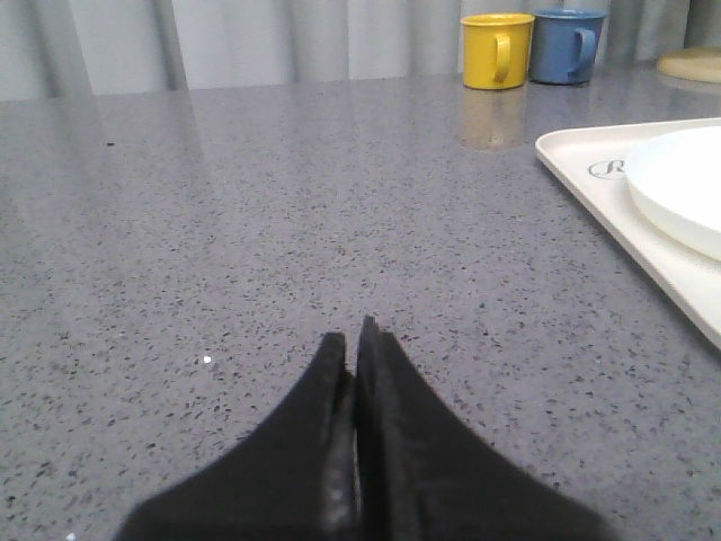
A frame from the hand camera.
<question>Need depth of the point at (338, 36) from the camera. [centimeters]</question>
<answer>67.2 cm</answer>
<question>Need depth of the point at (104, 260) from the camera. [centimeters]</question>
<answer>30.6 cm</answer>
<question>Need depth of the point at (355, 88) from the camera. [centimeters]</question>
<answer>65.0 cm</answer>
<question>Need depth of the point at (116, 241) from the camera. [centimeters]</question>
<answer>32.5 cm</answer>
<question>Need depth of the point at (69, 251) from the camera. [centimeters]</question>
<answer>31.8 cm</answer>
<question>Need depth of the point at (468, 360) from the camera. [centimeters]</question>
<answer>21.5 cm</answer>
